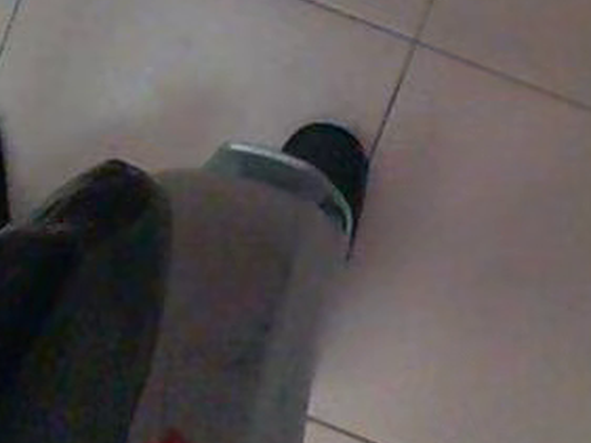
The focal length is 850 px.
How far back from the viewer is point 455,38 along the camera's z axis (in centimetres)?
59.2

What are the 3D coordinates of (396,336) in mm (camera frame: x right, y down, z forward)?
(75, 84, 629)

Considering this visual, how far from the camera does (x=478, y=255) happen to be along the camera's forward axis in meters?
0.611

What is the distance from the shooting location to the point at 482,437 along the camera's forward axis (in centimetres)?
63.2

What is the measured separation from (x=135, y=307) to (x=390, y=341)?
550 millimetres

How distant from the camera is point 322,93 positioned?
0.611 meters

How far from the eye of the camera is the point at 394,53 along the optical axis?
60.0cm

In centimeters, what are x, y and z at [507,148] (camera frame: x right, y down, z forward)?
(15.4, -5.4, 59.8)

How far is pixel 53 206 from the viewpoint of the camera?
0.089 m

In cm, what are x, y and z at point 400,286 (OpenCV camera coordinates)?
(7.8, 4.7, 62.2)

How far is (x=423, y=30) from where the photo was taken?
0.595 metres

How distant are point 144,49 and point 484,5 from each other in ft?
0.822

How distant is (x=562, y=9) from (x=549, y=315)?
0.223 metres

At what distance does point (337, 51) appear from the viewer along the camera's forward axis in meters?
0.605

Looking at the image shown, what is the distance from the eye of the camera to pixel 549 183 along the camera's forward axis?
0.596m
